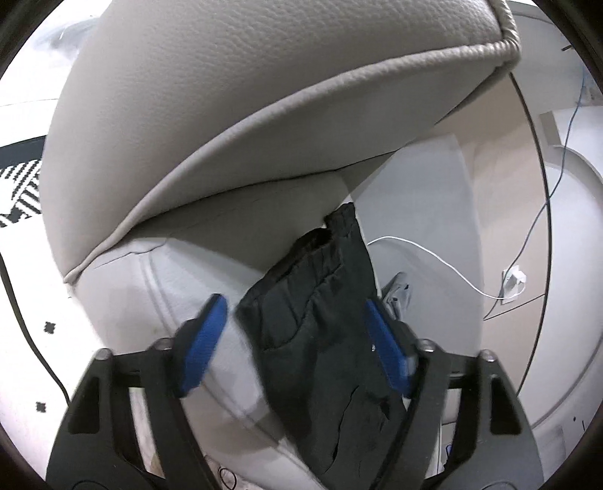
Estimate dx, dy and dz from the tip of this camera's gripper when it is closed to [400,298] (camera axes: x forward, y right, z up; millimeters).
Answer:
(609, 355, -158)

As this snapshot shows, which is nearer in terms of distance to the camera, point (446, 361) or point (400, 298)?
point (446, 361)

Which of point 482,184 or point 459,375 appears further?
point 482,184

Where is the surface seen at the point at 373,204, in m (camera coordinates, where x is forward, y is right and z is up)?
(0.787, 0.267, 0.140)

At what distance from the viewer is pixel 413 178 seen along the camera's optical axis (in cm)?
72.6

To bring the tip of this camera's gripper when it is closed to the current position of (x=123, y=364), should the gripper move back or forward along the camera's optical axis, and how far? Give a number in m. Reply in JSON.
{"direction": "back", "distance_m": 0.076}

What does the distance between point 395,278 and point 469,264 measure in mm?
318

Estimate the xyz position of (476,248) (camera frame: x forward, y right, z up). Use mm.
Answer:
(688, 675, -21)

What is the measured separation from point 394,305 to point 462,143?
0.744 m

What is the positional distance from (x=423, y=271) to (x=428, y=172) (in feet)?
1.203

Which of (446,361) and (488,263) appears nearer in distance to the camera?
(446,361)

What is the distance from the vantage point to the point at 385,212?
780 millimetres

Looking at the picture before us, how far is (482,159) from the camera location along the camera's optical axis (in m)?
0.716

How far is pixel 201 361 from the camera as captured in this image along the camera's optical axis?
70 millimetres

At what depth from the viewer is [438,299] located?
77.3 centimetres

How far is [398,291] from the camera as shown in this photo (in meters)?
0.745

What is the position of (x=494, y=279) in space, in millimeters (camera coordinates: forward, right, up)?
(789, 927, -170)

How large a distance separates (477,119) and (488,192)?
1.091 feet

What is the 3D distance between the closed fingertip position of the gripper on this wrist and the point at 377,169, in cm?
75.0

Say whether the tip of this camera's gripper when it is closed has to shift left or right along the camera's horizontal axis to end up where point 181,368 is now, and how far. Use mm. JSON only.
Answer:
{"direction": "left", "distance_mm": 36}

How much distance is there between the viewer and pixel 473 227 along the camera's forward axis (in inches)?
26.67

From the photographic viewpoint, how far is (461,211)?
0.685 meters

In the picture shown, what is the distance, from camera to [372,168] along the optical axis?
76.4 centimetres

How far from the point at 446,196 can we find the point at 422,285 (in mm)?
346

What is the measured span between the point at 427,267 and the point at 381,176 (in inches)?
14.84
